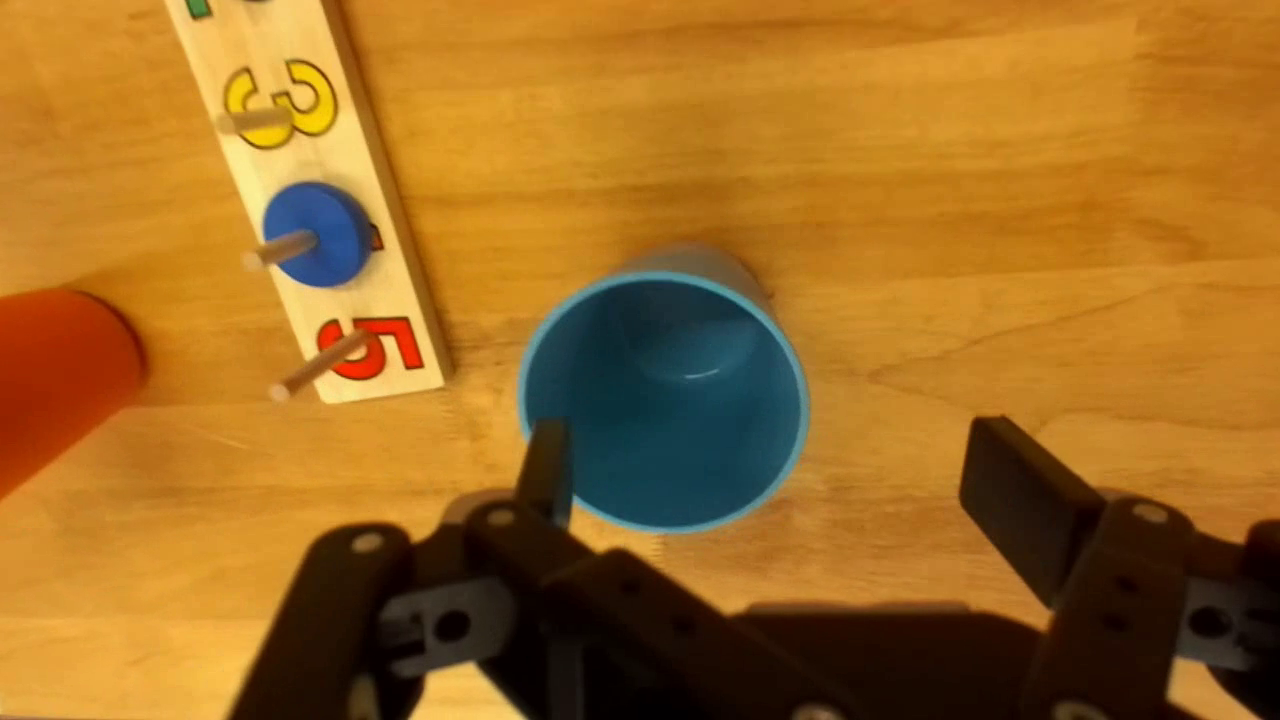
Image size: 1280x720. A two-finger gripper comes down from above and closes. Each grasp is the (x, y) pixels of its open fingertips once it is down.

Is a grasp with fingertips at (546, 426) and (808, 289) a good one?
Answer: Yes

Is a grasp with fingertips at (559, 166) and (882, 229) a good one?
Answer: No

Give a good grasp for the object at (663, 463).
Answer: [[524, 328], [820, 410]]

